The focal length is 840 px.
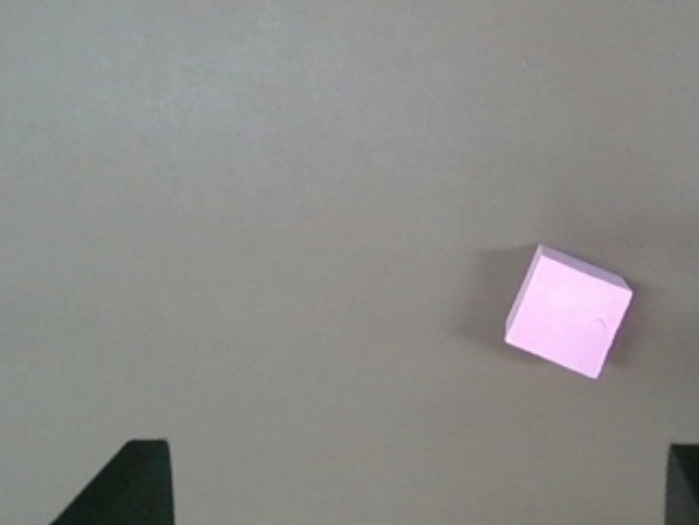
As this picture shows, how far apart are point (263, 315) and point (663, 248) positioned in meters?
0.284

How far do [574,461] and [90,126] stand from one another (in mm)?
415

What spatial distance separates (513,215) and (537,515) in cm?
21.4

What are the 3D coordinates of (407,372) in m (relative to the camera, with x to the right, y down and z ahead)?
(0.042, 0.076, 0.604)

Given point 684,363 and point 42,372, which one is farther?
point 42,372

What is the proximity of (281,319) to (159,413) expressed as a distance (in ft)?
0.367

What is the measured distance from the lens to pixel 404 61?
0.573m

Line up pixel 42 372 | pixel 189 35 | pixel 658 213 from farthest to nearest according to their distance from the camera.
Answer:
1. pixel 42 372
2. pixel 189 35
3. pixel 658 213

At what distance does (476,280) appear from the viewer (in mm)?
586

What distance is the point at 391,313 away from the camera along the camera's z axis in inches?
23.62

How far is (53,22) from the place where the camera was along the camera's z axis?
0.612 meters

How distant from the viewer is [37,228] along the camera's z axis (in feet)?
2.083

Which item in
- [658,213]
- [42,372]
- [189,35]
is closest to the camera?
[658,213]

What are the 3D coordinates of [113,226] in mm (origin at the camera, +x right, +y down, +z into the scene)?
(-164, -27, 625)

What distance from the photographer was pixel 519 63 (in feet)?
1.836

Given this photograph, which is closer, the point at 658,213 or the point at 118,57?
the point at 658,213

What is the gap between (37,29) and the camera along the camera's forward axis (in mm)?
614

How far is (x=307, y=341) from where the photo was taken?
0.613 metres

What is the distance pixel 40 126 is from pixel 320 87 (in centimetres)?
20.2

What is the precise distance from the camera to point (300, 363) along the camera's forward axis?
61.6 cm

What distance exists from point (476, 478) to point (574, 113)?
0.872ft

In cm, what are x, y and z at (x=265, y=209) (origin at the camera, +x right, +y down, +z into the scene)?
(-5.7, -3.8, 60.5)

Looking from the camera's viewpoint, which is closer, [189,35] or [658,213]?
[658,213]
